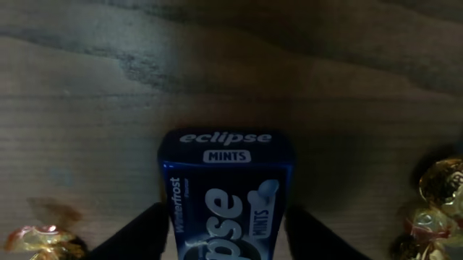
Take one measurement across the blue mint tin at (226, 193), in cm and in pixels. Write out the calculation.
True size ≈ 3.8 cm
Opposite edges: (166, 193), (287, 193)
Size in pixels = 287 - 166 = 121 px
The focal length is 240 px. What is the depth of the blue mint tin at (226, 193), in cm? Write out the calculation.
Distance from the camera = focal length × true size / size in pixels = 240 × 3.8 / 121 = 7.5 cm
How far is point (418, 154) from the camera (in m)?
0.091
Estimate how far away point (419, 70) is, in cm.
7.7
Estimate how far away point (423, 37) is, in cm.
7.2
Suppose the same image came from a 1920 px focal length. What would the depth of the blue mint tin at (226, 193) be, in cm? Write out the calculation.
Distance from the camera = focal length × true size / size in pixels = 1920 × 3.8 / 121 = 60.3 cm
